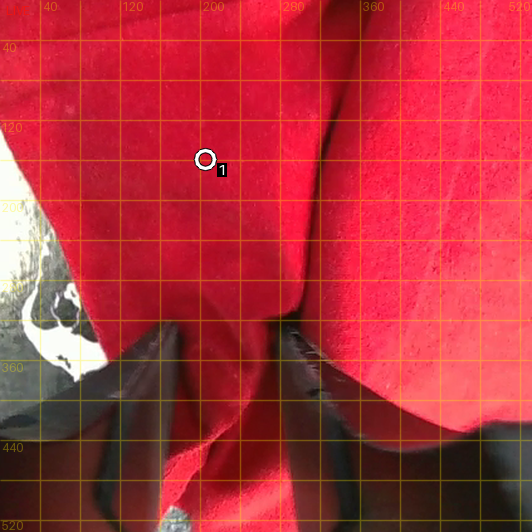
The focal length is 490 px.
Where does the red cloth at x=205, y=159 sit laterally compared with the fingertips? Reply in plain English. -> To line the gripper up with the red cloth at x=205, y=159, it needs to move 0.5 cm to the left.
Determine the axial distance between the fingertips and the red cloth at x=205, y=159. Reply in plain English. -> Only counting the approach direction, the red cloth at x=205, y=159 is forward of the fingertip plane by 1.8 cm.
